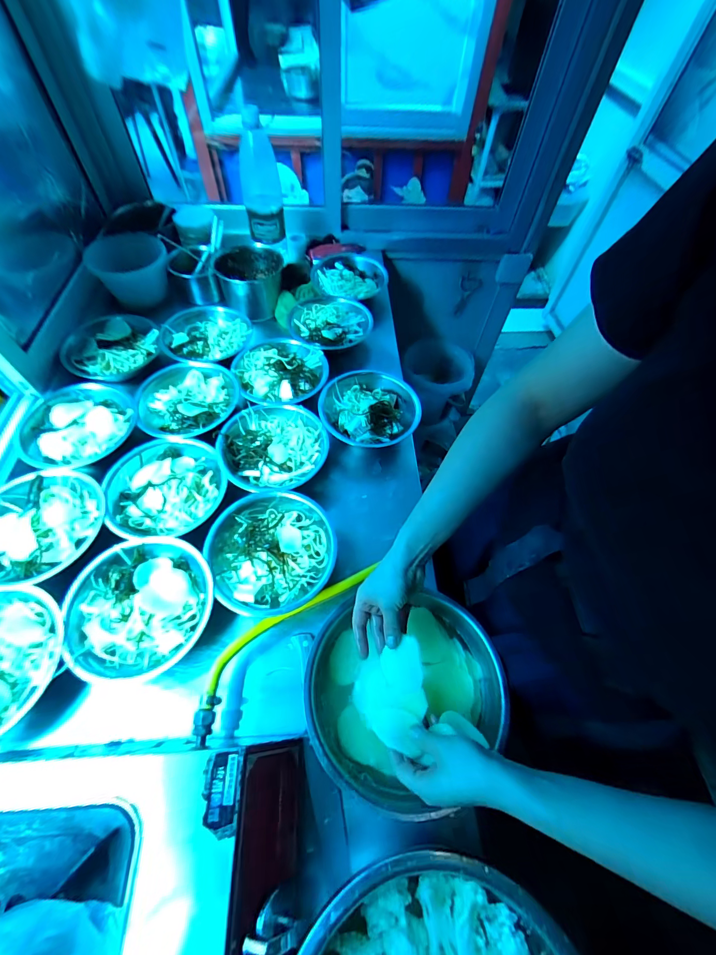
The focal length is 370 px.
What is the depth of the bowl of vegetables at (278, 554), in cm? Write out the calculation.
Opposite edges: (202, 553), (337, 553)
Physical span: about 20.5 cm
Span in the image = 337 - 202 = 135 px
Distance from the camera = focal length * physical span / span in the image = 370 * 20.5 / 135 = 56.2 cm
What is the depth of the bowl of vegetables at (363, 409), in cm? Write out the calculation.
Opposite edges: (318, 410), (421, 410)
Physical span: about 19.9 cm
Span in the image = 421 - 318 = 103 px
Distance from the camera = focal length * physical span / span in the image = 370 * 19.9 / 103 = 71.5 cm
